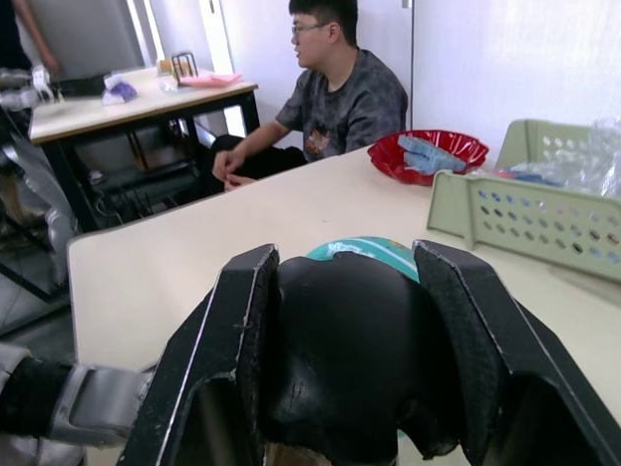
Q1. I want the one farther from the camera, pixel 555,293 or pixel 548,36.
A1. pixel 548,36

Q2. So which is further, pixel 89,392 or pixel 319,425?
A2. pixel 89,392

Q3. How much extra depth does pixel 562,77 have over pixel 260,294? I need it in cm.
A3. 63.1 cm

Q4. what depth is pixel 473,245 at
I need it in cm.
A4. 55.4 cm

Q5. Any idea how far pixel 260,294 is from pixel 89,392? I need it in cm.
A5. 32.3 cm

